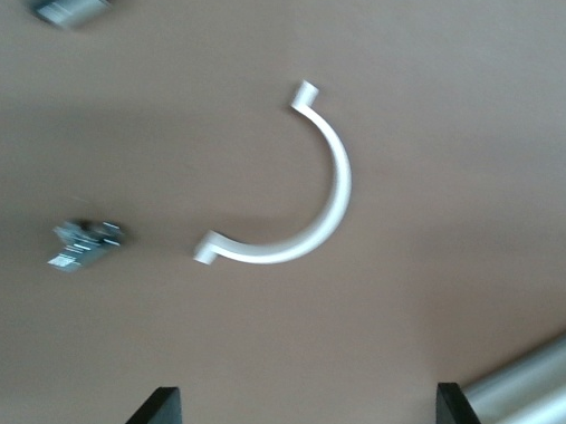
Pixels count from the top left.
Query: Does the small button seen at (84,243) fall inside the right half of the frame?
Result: no
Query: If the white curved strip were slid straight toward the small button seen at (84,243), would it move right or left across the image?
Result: left
